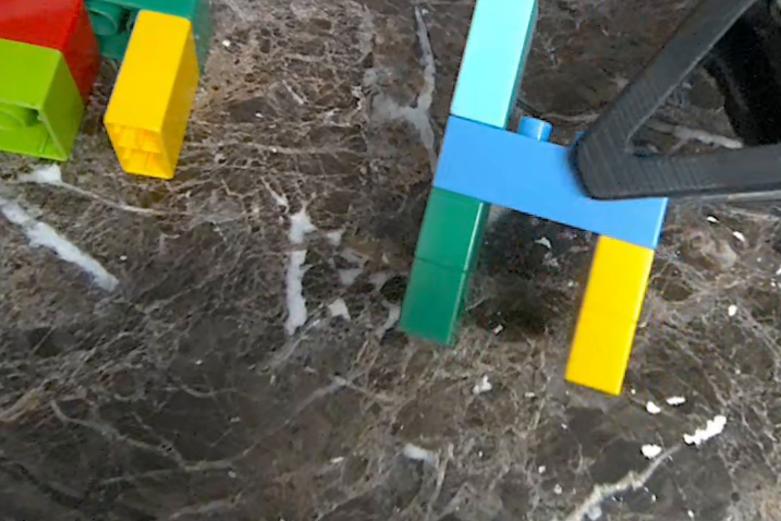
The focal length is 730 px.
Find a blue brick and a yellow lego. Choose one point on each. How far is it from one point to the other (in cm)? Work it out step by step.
Blue brick: pixel (509, 170), depth ≈ 20.2 cm
Yellow lego: pixel (160, 65), depth ≈ 22.1 cm
Offset in the image plane ≈ 10.8 cm
Depth offset = 22.1 - 20.2 = 1.9 cm
Distance = sqrt(offset in the image plane^2 + depth offset^2) = sqrt(10.8^2 + 1.9^2) = 11.0 cm
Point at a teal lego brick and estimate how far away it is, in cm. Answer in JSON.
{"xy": [501, 25], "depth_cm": 20.6}
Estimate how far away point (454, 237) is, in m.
0.208
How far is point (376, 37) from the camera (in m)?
0.282
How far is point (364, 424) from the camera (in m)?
0.225
